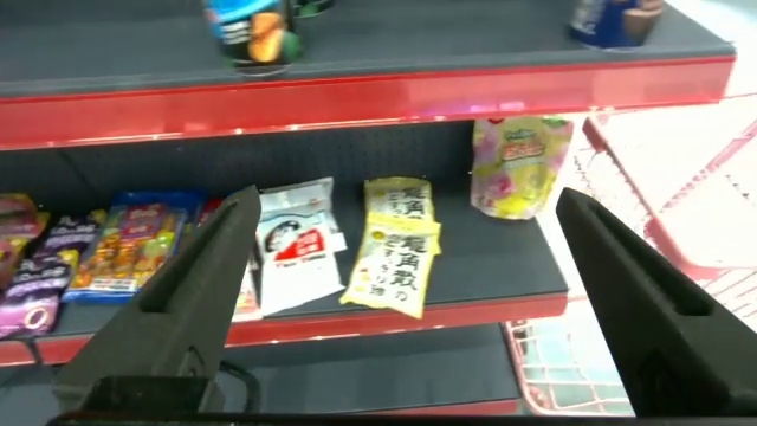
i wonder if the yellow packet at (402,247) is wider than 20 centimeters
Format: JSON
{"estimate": false}

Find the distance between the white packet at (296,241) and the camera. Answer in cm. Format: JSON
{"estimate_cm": 68.1}

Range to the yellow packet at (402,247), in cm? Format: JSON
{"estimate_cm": 69.3}

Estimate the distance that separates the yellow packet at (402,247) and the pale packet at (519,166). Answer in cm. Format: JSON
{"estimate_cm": 25.8}

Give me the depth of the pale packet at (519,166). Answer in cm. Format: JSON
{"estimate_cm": 70.7}

